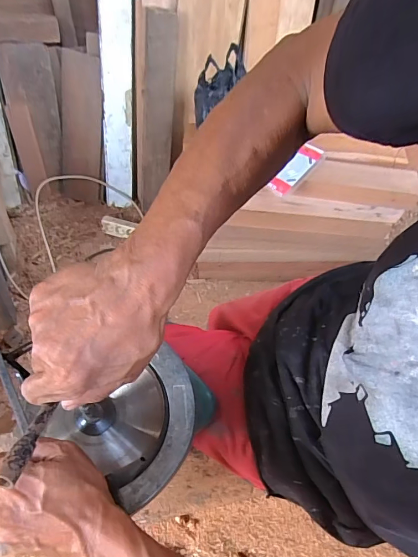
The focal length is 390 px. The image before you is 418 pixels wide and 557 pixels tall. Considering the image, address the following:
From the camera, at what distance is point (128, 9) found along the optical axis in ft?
4.575

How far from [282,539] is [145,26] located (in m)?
1.378

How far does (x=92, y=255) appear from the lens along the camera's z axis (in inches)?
58.43

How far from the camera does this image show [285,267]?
143.8cm

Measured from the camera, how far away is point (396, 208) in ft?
4.111

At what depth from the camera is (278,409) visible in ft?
1.474

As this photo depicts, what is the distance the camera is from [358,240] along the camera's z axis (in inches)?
52.91

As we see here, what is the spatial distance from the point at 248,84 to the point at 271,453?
371 mm

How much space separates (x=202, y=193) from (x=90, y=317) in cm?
12.6

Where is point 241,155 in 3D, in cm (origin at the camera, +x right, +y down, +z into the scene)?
(2.2, -8.5, 32.6)

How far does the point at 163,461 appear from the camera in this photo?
14.22 inches

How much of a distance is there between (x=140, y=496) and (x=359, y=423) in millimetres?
219

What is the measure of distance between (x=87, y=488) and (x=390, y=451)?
0.829ft

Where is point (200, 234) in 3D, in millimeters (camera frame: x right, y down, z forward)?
(-9, -26, 308)

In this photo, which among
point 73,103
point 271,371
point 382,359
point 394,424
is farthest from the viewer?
point 73,103

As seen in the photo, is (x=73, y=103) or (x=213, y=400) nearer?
(x=213, y=400)

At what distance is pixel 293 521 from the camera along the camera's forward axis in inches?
25.41

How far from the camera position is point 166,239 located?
297mm

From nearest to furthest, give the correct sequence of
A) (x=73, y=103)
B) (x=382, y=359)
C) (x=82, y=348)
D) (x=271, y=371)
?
(x=82, y=348) → (x=382, y=359) → (x=271, y=371) → (x=73, y=103)

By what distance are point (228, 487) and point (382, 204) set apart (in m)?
0.998

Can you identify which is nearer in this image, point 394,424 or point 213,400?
point 394,424

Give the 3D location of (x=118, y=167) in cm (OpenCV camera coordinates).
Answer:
(-35.6, -38.4, 158.1)

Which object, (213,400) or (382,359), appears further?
(213,400)
